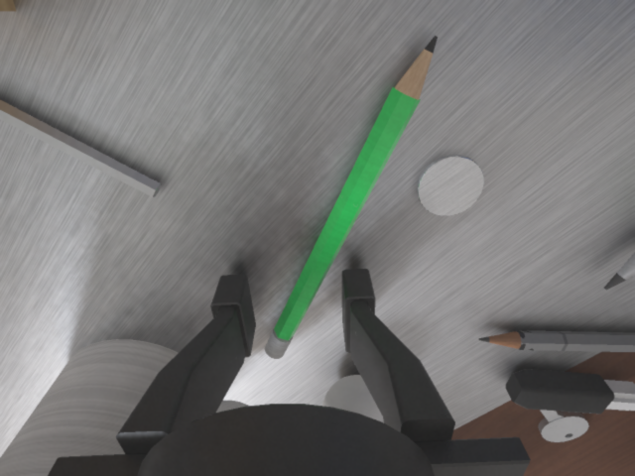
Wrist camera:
**What is the distance between the camera and the plug located at (569, 392)?**
15.7 cm

**i need the depth for the mug located at (88, 406)**
13.2 cm

**Need depth of the pencil located at (352, 198) from the camera.**
11.3 cm

**please estimate depth for the key located at (562, 425)**
18.8 cm

**Depth of point (54, 290) minus depth of point (421, 204)?**
2.0 cm

